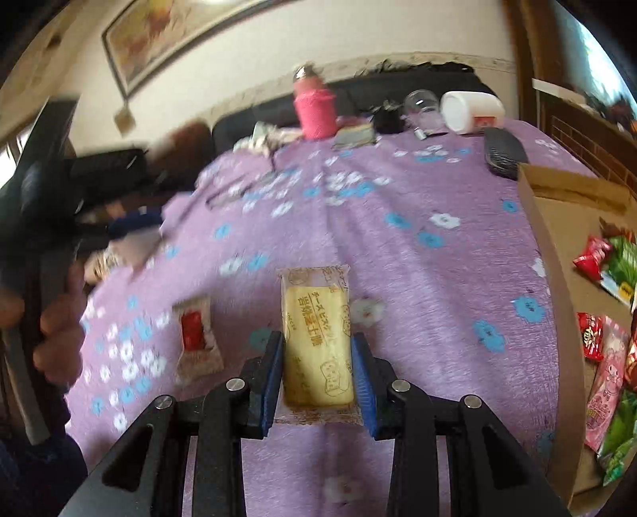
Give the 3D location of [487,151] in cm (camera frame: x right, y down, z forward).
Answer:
(22.3, -15.9, 22.7)

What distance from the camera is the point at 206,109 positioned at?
143.5 centimetres

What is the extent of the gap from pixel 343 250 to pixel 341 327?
9.8 centimetres

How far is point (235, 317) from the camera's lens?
0.191 m

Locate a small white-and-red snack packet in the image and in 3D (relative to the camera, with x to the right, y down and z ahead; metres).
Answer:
(195, 336), at (-0.094, 0.048, 0.172)

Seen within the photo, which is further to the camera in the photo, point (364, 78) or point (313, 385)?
point (364, 78)

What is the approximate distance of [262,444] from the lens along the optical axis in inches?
4.53

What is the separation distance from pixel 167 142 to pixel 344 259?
163.6cm

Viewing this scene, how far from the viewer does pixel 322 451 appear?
4.15 inches

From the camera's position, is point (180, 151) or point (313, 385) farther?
point (180, 151)

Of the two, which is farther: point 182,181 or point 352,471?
point 182,181

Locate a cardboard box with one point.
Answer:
(557,255)

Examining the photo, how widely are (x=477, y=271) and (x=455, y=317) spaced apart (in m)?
0.046

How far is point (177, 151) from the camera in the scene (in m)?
1.265

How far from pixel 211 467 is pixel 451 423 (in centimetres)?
7.3

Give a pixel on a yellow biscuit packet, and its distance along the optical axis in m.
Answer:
(317, 337), 0.118 m

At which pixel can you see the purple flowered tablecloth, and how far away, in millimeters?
[398, 246], 187 millimeters

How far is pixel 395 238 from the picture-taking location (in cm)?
19.4

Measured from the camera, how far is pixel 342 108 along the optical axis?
112.8 centimetres

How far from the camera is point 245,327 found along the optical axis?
181mm

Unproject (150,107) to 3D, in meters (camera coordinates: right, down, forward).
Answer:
(-1.448, -1.468, 1.399)
